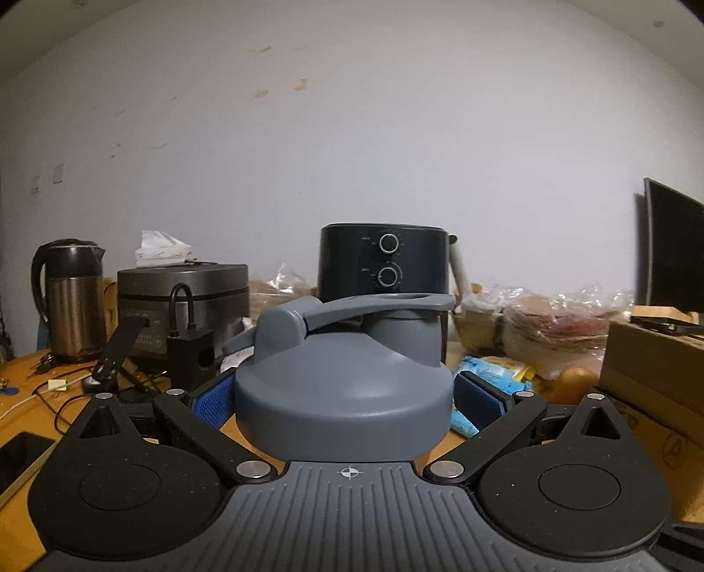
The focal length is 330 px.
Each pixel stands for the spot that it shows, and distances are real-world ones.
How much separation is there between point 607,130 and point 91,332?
1892 millimetres

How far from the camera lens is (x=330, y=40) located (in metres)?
0.934

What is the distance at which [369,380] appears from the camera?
0.335 ft

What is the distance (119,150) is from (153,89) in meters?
0.288

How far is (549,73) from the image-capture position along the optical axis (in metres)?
0.913

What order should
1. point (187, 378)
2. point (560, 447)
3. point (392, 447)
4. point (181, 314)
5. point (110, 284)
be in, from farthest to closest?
point (110, 284)
point (181, 314)
point (187, 378)
point (392, 447)
point (560, 447)

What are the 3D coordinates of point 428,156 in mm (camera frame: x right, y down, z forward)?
(258, -456, 978)

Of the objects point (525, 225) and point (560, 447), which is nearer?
point (560, 447)

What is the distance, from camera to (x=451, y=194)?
38.97 inches

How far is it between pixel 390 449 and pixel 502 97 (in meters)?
1.272

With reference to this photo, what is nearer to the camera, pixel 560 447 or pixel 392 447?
pixel 560 447

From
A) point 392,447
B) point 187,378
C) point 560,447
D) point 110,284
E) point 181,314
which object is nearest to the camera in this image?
point 560,447

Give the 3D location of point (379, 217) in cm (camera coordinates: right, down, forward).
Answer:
(9.5, -24.9, 100.3)

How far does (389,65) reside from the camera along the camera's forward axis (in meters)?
0.942

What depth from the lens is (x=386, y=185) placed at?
99.2cm

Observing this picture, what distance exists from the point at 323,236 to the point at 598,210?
3.637ft

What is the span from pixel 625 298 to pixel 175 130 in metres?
1.435

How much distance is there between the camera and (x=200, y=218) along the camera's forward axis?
1.013 meters

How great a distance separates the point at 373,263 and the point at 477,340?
36.1 cm

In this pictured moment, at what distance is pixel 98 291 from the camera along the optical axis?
0.587 metres

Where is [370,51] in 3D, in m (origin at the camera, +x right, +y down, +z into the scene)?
(0.077, -0.883, 0.936)

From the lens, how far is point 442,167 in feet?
3.216

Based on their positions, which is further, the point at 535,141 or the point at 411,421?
the point at 535,141
